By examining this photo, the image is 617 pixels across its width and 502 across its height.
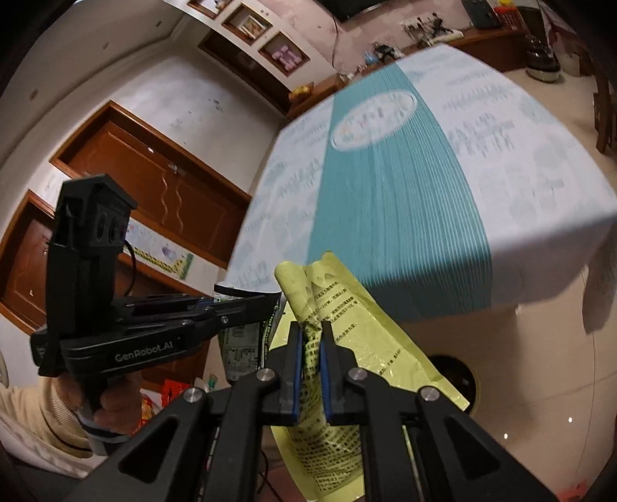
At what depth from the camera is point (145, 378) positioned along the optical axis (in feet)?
4.623

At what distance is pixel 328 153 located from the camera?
43.2 centimetres

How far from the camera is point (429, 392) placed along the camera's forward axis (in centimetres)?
6.3

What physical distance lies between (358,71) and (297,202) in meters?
1.920

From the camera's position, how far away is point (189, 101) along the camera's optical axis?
6.609 feet

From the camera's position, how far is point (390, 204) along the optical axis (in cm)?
27.1

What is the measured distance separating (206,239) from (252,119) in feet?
6.227

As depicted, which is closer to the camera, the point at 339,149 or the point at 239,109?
the point at 339,149

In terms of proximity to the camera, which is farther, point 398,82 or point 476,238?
point 398,82

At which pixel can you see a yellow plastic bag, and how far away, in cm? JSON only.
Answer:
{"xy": [347, 340], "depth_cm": 11.6}

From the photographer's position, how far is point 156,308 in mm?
142

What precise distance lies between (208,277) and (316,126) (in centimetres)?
173.2

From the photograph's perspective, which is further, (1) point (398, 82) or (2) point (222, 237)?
(2) point (222, 237)

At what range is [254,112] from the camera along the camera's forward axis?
2.817 metres

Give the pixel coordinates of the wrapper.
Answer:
[243, 344]

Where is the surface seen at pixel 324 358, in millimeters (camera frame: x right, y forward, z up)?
(6, 90, -37)

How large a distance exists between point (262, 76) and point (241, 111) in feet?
2.482

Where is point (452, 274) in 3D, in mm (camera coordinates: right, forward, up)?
(137, 197, -8)

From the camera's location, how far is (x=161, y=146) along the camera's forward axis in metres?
1.789
